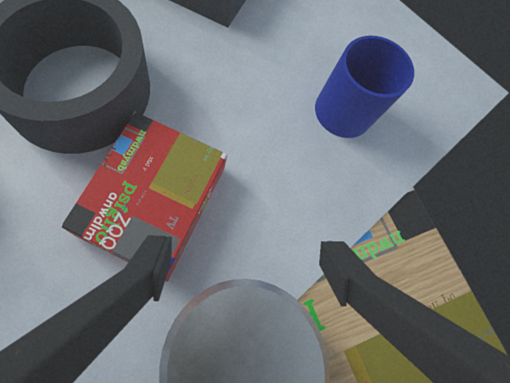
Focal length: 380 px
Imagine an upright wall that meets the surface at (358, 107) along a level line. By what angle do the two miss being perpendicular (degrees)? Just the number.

90

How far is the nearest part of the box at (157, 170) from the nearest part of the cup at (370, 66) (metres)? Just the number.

0.080

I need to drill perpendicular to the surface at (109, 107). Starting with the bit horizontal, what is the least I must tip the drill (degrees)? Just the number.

1

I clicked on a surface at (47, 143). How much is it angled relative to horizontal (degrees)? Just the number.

90

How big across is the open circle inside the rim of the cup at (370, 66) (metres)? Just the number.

0.041

